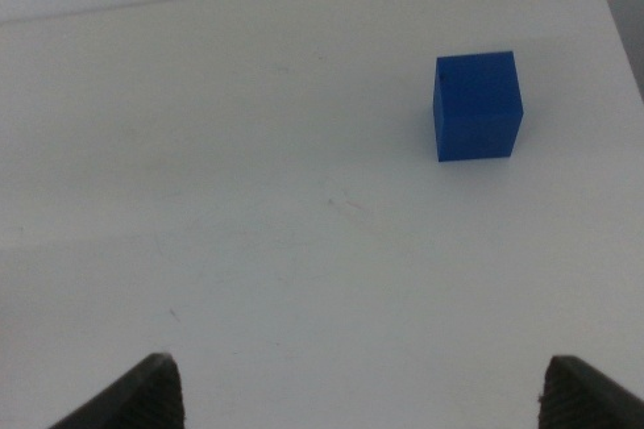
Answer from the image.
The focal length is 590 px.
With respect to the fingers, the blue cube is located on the right.
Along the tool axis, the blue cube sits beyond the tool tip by 291 mm.
